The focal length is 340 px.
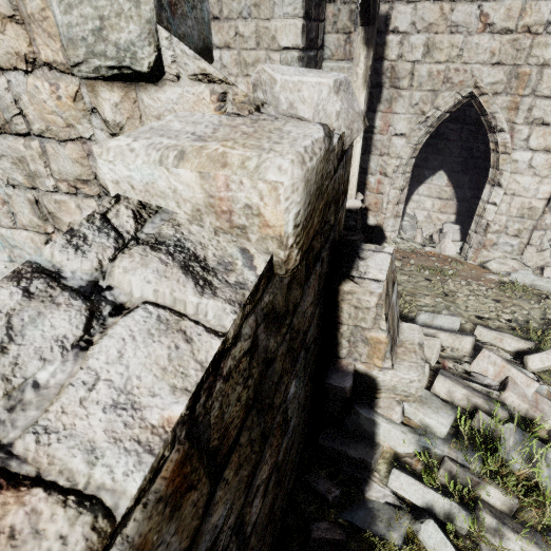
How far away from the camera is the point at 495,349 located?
4.35m

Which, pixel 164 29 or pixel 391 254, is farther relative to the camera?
pixel 391 254

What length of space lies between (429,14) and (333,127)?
17.2 ft

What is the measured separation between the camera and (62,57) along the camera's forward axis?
2.52 m

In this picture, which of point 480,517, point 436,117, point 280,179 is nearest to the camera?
point 280,179

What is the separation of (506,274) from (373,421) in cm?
478

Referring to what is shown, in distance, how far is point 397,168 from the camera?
7152mm

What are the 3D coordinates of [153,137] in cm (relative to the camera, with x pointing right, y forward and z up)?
(-46, 134, 52)

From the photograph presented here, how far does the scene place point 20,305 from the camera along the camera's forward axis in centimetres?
93

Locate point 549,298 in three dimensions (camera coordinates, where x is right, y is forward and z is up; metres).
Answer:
(4.60, 5.46, -0.39)

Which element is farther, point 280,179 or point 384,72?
point 384,72

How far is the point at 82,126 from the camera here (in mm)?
2777

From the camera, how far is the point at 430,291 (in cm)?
577

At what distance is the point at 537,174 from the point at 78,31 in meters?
7.17

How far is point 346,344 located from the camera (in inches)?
127

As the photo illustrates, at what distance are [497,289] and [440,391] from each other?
11.0ft

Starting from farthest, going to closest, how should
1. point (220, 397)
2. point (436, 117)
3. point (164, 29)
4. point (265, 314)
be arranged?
point (436, 117) → point (164, 29) → point (265, 314) → point (220, 397)

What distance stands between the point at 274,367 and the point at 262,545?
1.42 m

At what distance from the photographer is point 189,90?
2367 mm

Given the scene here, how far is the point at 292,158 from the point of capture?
3.79 feet

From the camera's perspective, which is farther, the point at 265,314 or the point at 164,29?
the point at 164,29

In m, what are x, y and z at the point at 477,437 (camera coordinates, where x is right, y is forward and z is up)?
(1.92, 3.04, -1.54)

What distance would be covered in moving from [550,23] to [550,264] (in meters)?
4.06
